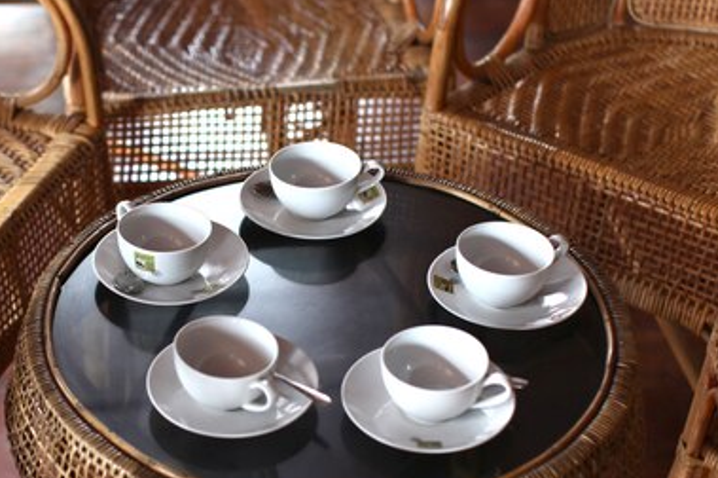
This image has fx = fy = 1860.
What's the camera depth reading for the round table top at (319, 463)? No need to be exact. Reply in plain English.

In camera coordinates, the round table top at (319, 463) has a depth of 1.6 meters.

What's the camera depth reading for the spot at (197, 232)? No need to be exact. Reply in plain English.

In camera coordinates, the spot at (197, 232) has a depth of 1.8 meters.

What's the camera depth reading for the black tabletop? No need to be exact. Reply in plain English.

In camera coordinates, the black tabletop has a depth of 1.7 meters.

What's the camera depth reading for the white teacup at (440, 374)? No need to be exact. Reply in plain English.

In camera coordinates, the white teacup at (440, 374) has a depth of 1.6 meters.

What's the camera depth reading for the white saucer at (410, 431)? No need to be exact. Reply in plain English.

In camera coordinates, the white saucer at (410, 431) has a depth of 1.6 meters.

